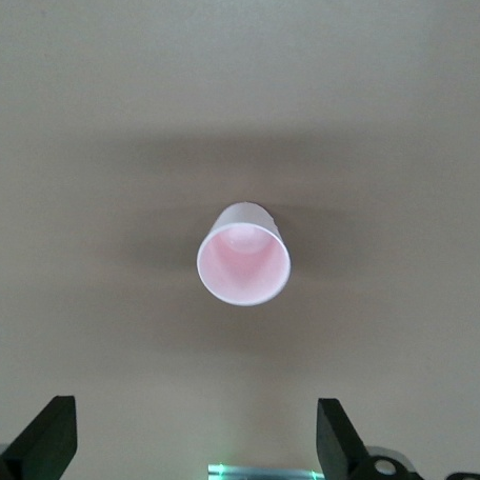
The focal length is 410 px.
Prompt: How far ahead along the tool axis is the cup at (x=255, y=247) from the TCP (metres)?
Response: 0.249

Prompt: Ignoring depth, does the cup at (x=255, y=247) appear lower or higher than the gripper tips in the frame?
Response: higher

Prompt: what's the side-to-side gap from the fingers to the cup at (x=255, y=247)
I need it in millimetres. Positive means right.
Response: +41

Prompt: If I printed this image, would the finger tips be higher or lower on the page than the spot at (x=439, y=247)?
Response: lower

